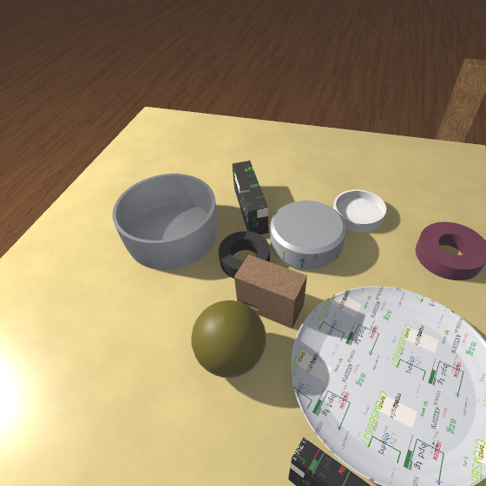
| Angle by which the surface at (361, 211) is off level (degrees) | 0 deg |
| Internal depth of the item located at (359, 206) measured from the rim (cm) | 1 centimetre |
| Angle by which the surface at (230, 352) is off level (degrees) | 50 deg |
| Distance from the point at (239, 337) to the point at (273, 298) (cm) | 6 centimetres |
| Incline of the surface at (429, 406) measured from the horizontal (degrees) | 0 deg |
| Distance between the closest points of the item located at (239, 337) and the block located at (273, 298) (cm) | 2 centimetres |
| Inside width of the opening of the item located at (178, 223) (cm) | 11 centimetres |
